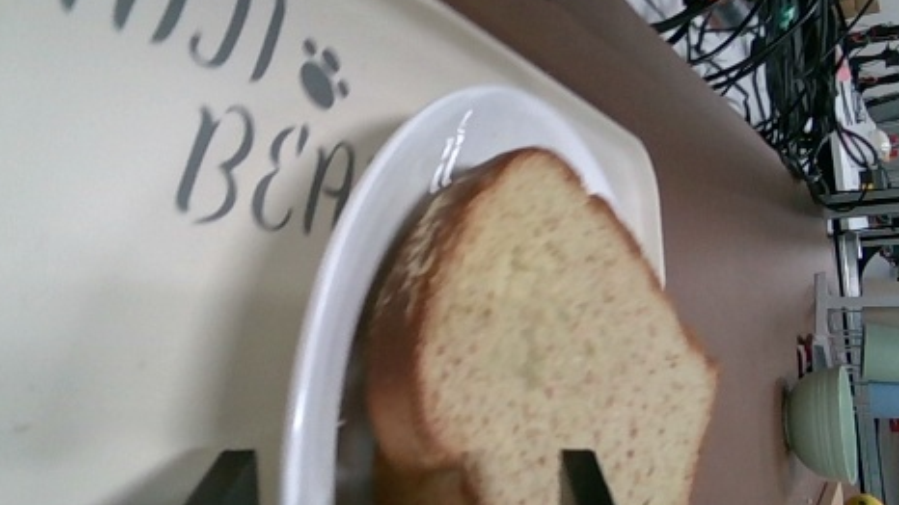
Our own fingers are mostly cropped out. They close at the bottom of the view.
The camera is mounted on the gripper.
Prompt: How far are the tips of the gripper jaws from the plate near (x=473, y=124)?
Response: Approx. 104 mm

